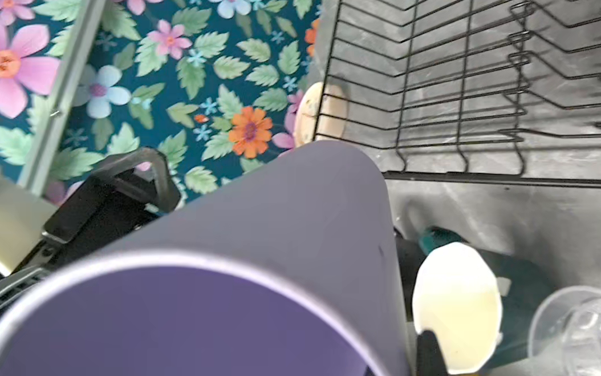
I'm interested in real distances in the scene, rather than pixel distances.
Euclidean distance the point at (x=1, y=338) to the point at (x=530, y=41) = 17 inches
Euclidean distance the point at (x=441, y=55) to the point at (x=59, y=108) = 24 inches
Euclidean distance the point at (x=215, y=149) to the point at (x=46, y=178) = 10 inches
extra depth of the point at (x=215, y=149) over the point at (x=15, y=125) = 5 inches
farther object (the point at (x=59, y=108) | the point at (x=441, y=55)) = the point at (x=59, y=108)
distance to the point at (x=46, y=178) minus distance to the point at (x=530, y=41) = 15 inches
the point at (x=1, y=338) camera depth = 4 inches
